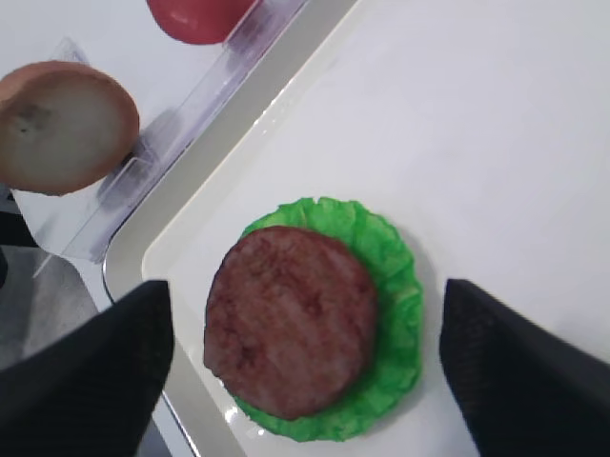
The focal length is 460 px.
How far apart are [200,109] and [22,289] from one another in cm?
190.8

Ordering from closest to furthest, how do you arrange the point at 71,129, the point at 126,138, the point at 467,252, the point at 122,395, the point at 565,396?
the point at 565,396 < the point at 122,395 < the point at 467,252 < the point at 71,129 < the point at 126,138

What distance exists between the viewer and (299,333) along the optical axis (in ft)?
0.68

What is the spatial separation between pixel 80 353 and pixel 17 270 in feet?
7.03

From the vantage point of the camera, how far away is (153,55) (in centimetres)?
35.6

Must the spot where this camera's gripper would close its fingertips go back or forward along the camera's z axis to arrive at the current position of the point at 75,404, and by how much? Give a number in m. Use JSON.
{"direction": "back", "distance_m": 0.048}

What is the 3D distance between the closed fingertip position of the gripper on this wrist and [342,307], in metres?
0.08

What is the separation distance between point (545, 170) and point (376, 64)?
0.357ft

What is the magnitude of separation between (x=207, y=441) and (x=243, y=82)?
207 millimetres

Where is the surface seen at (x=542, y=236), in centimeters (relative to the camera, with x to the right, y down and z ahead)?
(10.8, 1.1, 21.5)

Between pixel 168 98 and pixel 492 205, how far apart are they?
0.779 ft

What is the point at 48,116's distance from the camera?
281mm

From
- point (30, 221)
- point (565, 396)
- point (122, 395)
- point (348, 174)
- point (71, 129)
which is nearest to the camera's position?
point (565, 396)

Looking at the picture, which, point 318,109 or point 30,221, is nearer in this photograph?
point 318,109

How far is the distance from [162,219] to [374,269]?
160 mm

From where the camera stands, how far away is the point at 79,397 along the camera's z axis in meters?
0.08

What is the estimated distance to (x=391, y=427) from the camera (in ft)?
0.76

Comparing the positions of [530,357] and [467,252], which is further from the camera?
[467,252]

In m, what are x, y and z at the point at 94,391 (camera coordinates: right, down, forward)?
(-0.037, 0.031, 0.081)

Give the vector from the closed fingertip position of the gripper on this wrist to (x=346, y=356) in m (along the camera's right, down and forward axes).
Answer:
(0.017, 0.036, 0.078)

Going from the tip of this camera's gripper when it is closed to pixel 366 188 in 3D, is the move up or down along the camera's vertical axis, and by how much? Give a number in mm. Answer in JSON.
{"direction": "up", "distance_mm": 39}

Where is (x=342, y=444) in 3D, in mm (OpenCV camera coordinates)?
(18, 119, 242)

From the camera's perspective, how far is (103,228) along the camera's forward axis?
1.081 ft

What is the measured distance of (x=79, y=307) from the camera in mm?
1697

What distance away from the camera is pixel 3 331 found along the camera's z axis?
6.154 ft

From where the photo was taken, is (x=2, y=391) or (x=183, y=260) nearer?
(x=2, y=391)

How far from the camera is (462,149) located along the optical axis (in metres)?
0.24
